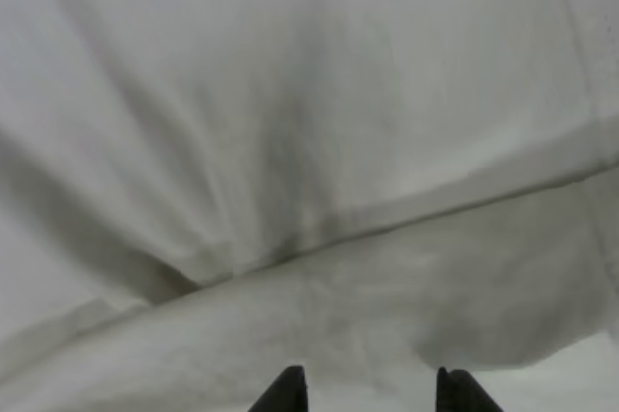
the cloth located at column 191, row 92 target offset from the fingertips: 5.2 centimetres to the left, then 3.8 centimetres up, then 6.8 centimetres forward
